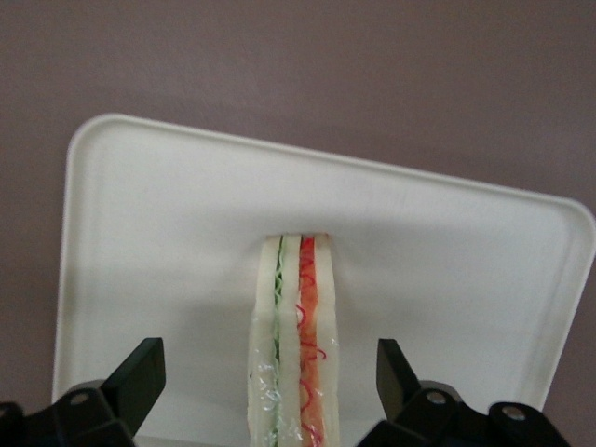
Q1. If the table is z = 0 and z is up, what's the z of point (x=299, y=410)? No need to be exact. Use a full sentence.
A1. Point (x=299, y=410) is 0.10 m above the table.

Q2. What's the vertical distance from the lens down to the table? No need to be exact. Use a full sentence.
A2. The lens's height over the table is 0.26 m.

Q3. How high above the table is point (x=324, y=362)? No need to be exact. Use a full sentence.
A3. Point (x=324, y=362) is 0.09 m above the table.

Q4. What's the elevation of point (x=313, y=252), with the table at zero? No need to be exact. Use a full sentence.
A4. Point (x=313, y=252) is 0.03 m above the table.

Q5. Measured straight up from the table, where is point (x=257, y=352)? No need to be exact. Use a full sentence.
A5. Point (x=257, y=352) is 0.08 m above the table.

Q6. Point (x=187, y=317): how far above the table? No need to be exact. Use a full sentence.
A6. Relative to the table, the height of point (x=187, y=317) is 0.00 m.

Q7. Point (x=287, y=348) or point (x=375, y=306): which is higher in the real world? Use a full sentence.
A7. Of point (x=287, y=348) and point (x=375, y=306), point (x=287, y=348) is higher.

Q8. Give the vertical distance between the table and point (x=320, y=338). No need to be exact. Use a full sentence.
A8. Relative to the table, the height of point (x=320, y=338) is 0.08 m.

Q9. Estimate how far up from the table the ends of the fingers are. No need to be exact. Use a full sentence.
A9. The tool tip's height over the table is 0.11 m.

